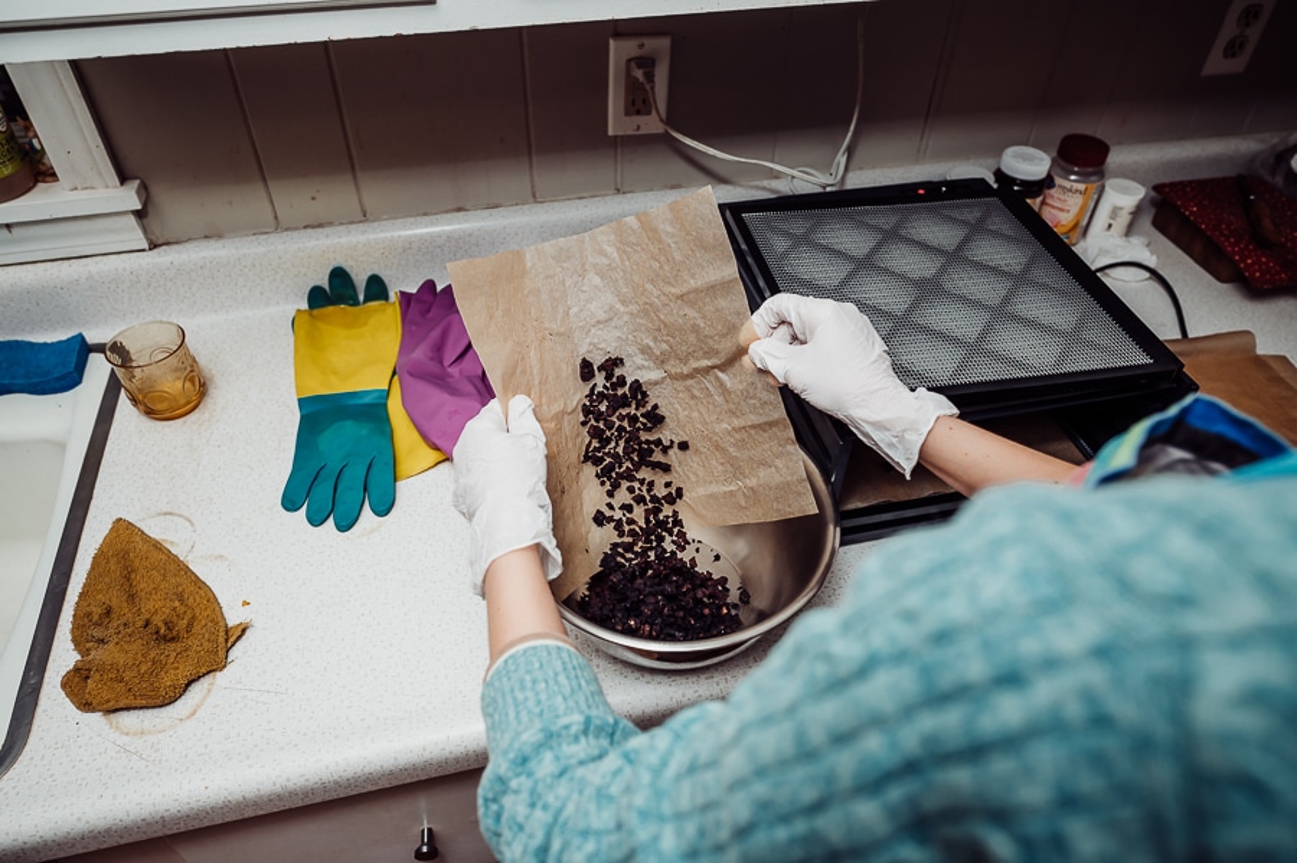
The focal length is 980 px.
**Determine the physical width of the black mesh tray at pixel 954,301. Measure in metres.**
0.307

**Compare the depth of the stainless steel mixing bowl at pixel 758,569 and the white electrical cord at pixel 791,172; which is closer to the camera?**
stainless steel mixing bowl

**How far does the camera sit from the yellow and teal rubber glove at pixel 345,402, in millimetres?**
970

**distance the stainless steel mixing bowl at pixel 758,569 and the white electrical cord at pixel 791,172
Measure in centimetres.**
48.7

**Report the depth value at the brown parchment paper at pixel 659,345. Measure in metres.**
0.886

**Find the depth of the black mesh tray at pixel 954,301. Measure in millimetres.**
905

